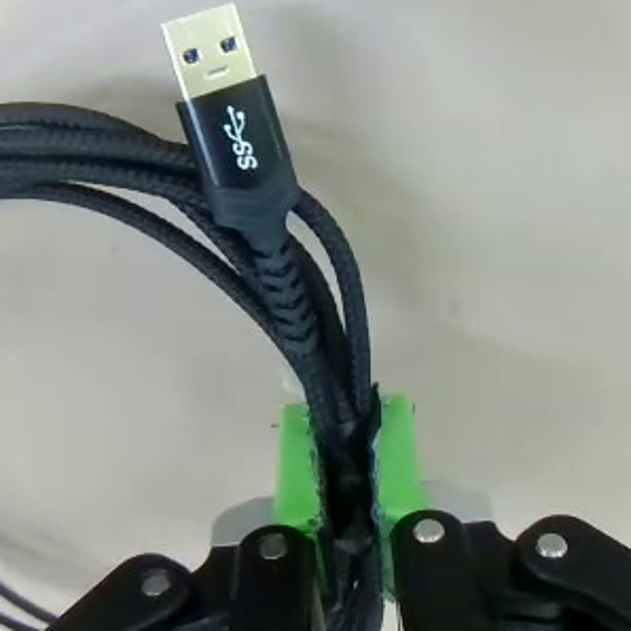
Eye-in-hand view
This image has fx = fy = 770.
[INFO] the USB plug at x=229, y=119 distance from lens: 4 inches.
